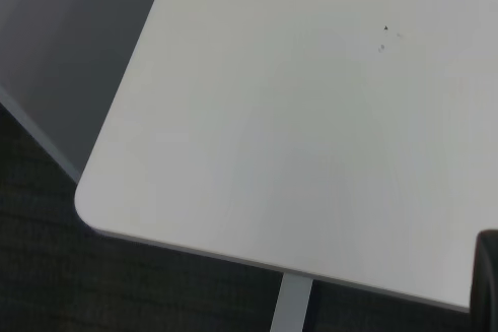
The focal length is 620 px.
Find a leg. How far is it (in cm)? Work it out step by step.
Pixel: (285, 331)
Edge pixels: (273, 317), (302, 324)
Size in pixels = √((302 − 273)² + (324 − 317)²) = 30 px
True size ≈ 6.5 cm
Distance = focal length × true size ÷ size in pixels = 620 × 6.5 ÷ 30 = 134.3 cm
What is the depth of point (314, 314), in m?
1.391
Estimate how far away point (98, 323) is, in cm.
139.4
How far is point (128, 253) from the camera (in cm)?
146.5
